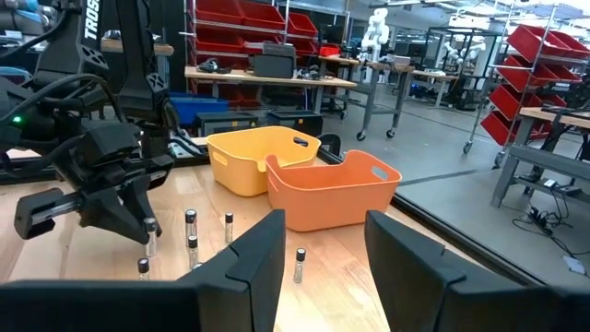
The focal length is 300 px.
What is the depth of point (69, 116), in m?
0.352
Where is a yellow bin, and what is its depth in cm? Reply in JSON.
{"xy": [241, 148], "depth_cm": 62.3}
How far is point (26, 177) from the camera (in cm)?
50.3
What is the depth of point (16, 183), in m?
0.490
